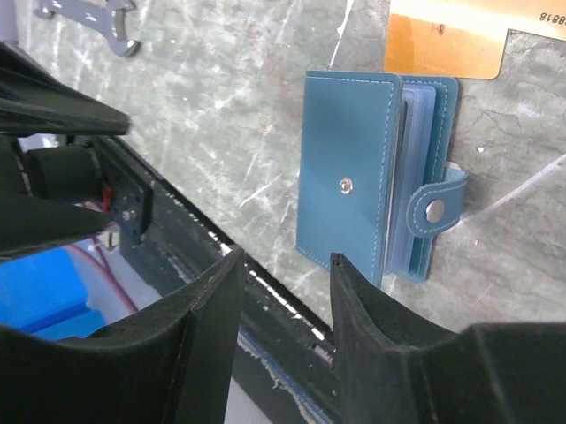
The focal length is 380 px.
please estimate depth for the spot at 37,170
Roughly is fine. 37 cm.
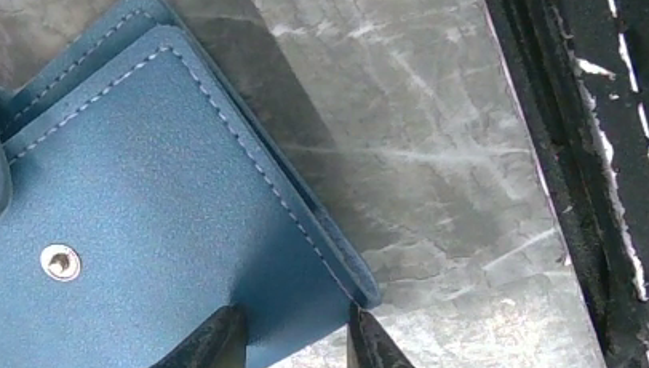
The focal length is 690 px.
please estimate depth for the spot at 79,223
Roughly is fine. 14 cm.
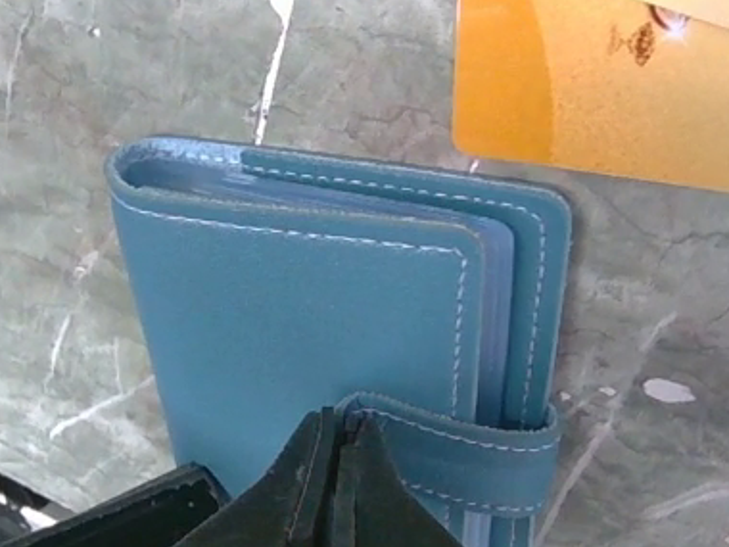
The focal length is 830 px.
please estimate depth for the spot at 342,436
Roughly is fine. 13 cm.
